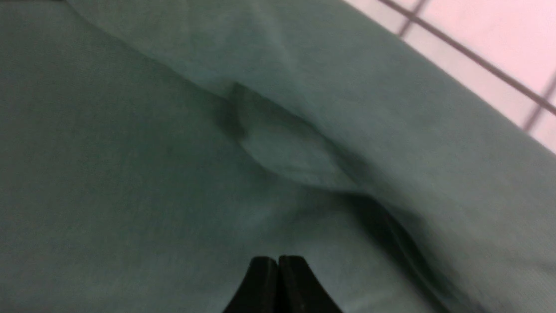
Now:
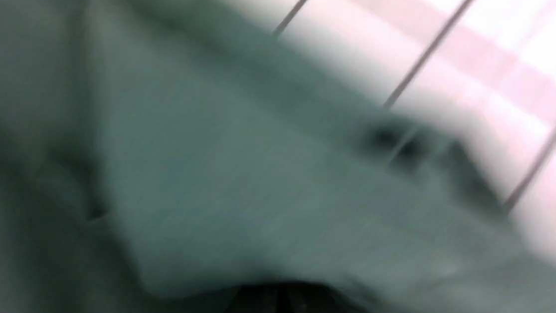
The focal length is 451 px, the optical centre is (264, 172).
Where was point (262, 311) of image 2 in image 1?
on the gripper
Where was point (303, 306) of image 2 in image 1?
on the gripper
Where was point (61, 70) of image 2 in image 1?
out of view
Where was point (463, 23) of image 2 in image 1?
out of view
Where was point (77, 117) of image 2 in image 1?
out of view
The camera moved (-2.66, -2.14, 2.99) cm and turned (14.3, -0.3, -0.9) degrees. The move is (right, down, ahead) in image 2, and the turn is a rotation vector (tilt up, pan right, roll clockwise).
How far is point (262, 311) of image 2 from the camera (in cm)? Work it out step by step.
In image 1: it moves with the camera, so can't triangulate
Depth by eye ≈ 8.7 cm
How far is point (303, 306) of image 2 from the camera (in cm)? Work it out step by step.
In image 1: it moves with the camera, so can't triangulate
Depth by eye ≈ 8.8 cm
